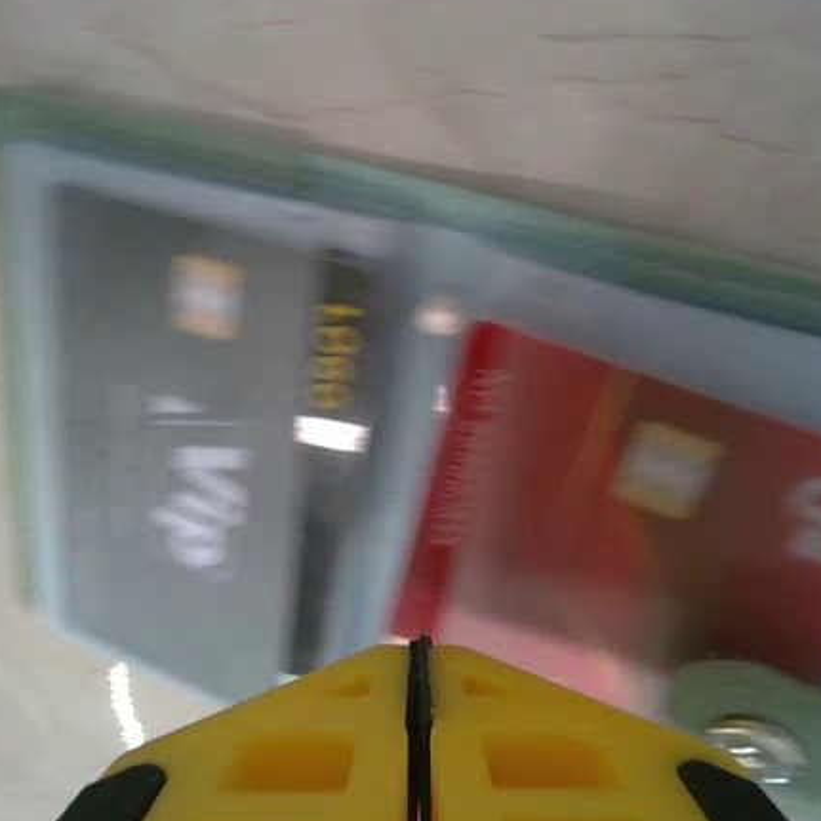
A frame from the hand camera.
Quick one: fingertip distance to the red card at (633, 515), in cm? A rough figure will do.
3 centimetres.
